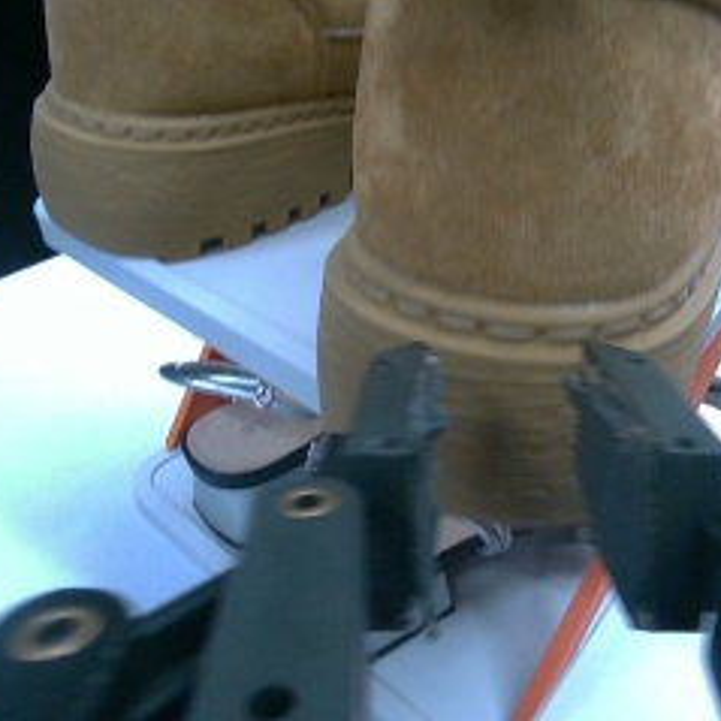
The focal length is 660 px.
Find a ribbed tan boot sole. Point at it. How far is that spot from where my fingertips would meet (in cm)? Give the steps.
Where the fingertips would meet: pixel (500, 396), depth ≈ 11.2 cm
Ribbed tan boot sole: pixel (167, 188), depth ≈ 20.9 cm
Ahead = object depth - fingertip depth = 20.9 - 11.2 = 9.7 cm
Right of the fingertips ≈ -9.9 cm
Down from the fingertips ≈ -6.1 cm
Straight-line distance = √(ahead² + right² + down²) = √(9.7² + (-9.9)² + (-6.1)²) = 15.1 cm
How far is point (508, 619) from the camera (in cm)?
29.8
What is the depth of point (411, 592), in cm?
7.8
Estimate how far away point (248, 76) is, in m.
0.21
